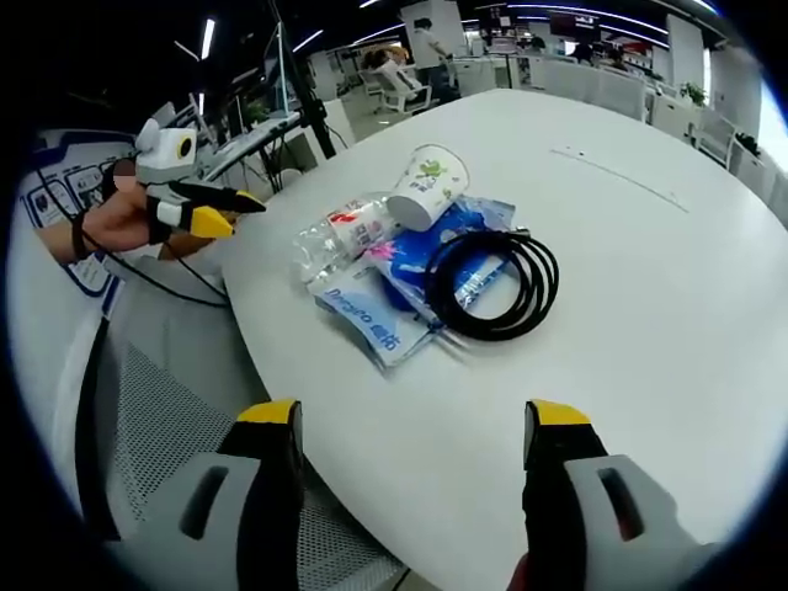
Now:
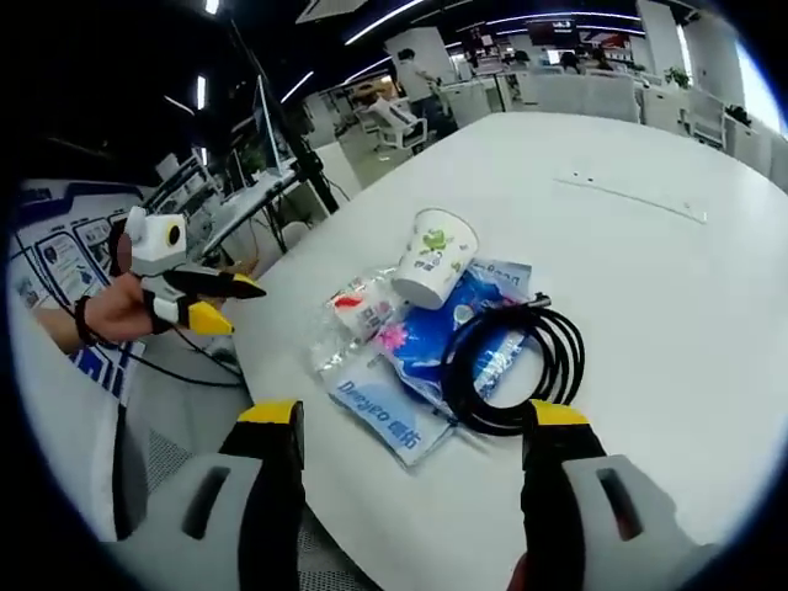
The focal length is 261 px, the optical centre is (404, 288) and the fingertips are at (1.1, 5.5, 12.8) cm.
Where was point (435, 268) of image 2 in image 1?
[428, 190]
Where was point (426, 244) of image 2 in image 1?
[422, 170]
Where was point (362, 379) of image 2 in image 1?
[348, 288]
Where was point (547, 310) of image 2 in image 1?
[527, 238]
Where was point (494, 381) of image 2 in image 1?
[473, 295]
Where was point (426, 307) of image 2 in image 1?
[415, 229]
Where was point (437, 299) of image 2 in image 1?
[427, 219]
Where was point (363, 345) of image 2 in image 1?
[351, 262]
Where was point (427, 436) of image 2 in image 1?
[407, 340]
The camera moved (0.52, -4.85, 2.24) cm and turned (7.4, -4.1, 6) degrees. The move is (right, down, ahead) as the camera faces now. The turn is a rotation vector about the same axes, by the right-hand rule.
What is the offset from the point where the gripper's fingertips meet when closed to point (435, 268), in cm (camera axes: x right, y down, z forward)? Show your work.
Same point in image 1: (428, 190)
Lens distortion: too large to triangulate
Depth ~ 22.3 cm
Right of the camera = (x - centre x) * depth / focal length = (435 - 404) * 22.3 / 261 = 2.6 cm
Down from the camera = (y - centre y) * depth / focal length = (268 - 288) * 22.3 / 261 = -1.7 cm
Offset = (right, down, depth) - fingertips = (2.6, -1.7, 22.3) - (1.1, 5.5, 12.8) = (1.5, -7.2, 9.5) cm
Would the fingertips close on that exact spot? no
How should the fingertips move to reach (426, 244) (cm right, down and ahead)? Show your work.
Same point in image 1: (422, 170)
Lens distortion: too large to triangulate
Depth ~ 23.2 cm
Right of the camera = (x - centre x) * depth / focal length = (426 - 404) * 23.2 / 261 = 2.0 cm
Down from the camera = (y - centre y) * depth / focal length = (244 - 288) * 23.2 / 261 = -3.9 cm
Offset = (right, down, depth) - fingertips = (2.0, -3.9, 23.2) - (1.1, 5.5, 12.8) = (0.9, -9.4, 10.4) cm
Would the fingertips close on that exact spot? no
